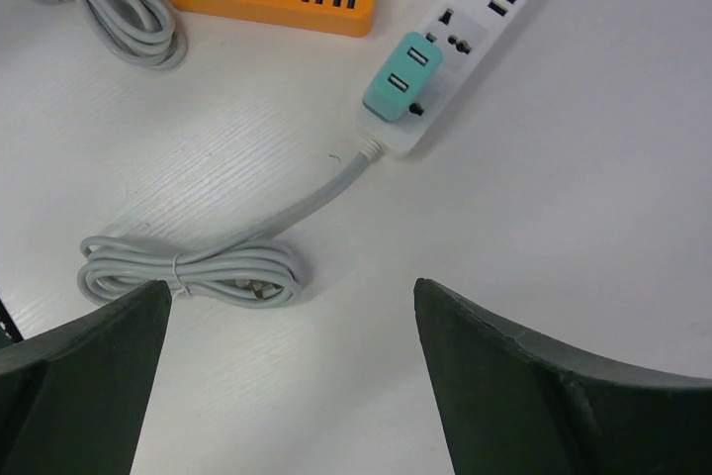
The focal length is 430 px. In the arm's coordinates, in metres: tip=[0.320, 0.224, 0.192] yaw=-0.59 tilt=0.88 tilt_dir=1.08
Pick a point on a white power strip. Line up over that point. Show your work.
White power strip: at (463, 25)
Going straight down, the gripper lands at: (319, 256)
Error right in the picture ≈ 0.097 m
Error up in the picture ≈ 0.154 m
Picture right, in the arm's axes = (cos(yaw), sin(yaw)) = (cos(-0.59), sin(-0.59)) = (0.831, -0.556)
Picture up, in the arm's axes = (-sin(yaw), cos(yaw)) = (0.556, 0.831)
Move = error right × picture right + error up × picture up = 0.097 × (0.831, -0.556) + 0.154 × (0.556, 0.831) = (0.166, 0.074) m
Goal = tip + move = (0.320, 0.224) + (0.166, 0.074) = (0.486, 0.298) m
Length of the move = √(0.166² + 0.074²) = 0.182 m
Lined up already (within 0.02 m)? 0.182 ≥ 0.02, so no
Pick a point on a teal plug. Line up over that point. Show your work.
Teal plug: at (413, 63)
Going straight down, the gripper lands at: (319, 256)
Error right in the picture ≈ 0.058 m
Error up in the picture ≈ 0.112 m
Picture right, in the arm's axes = (cos(yaw), sin(yaw)) = (cos(-0.59), sin(-0.59)) = (0.831, -0.556)
Picture up, in the arm's axes = (-sin(yaw), cos(yaw)) = (0.556, 0.831)
Move = error right × picture right + error up × picture up = 0.058 × (0.831, -0.556) + 0.112 × (0.556, 0.831) = (0.110, 0.061) m
Goal = tip + move = (0.320, 0.224) + (0.110, 0.061) = (0.430, 0.285) m
Length of the move = √(0.110² + 0.061²) = 0.126 m
Lined up already (within 0.02 m)? 0.126 ≥ 0.02, so no
